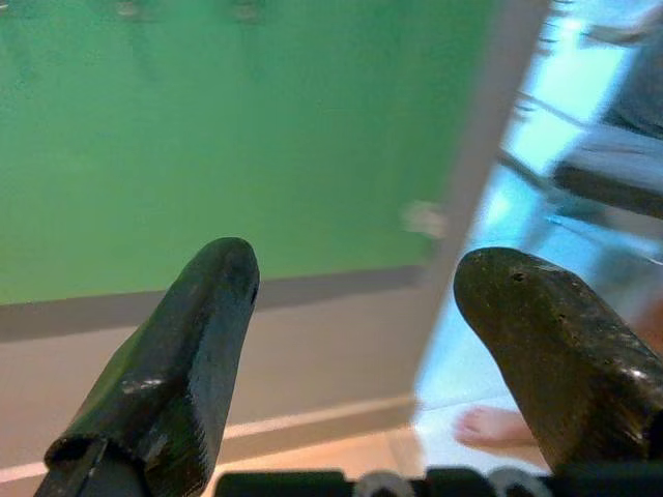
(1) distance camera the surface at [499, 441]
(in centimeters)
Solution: Around 84.2 centimeters.
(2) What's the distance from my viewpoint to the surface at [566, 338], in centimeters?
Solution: Maybe 6.5 centimeters.
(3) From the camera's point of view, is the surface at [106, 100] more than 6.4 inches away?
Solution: yep
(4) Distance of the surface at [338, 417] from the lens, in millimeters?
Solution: About 788 millimeters.
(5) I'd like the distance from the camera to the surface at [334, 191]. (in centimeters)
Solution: Estimated at 47.5 centimeters.
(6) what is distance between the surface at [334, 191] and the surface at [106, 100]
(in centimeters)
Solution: Roughly 24.1 centimeters in a straight line.
